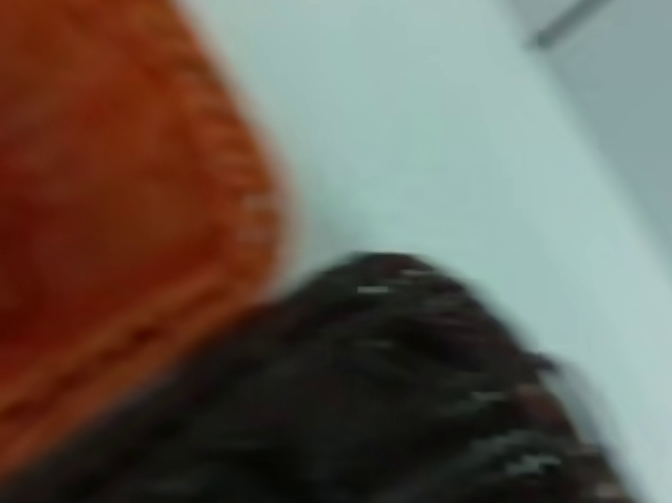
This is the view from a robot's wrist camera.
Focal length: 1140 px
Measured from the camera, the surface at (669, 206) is 44.2 cm away.
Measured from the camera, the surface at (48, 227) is 32.6 cm away.
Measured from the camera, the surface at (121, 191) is 30.2 cm away.
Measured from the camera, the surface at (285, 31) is 40.8 cm away.
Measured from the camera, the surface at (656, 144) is 43.4 cm away.
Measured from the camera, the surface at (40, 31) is 30.8 cm away.
